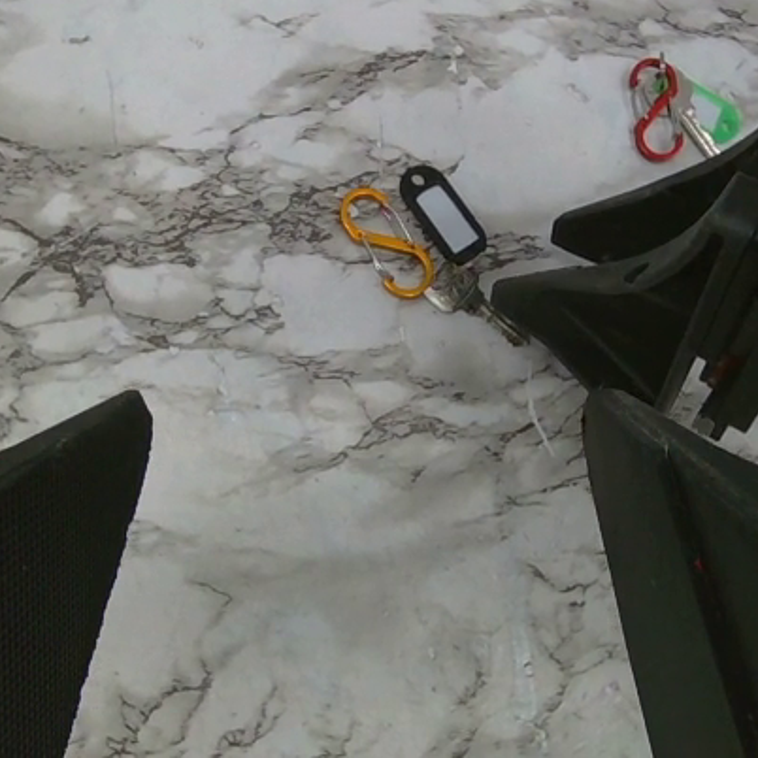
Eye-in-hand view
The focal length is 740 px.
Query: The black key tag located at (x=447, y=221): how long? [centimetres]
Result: 4.7 cm
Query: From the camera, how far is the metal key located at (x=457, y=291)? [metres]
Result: 0.312 m
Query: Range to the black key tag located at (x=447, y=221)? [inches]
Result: 12.5 in
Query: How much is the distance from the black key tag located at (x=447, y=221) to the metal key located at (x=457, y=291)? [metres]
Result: 0.031 m
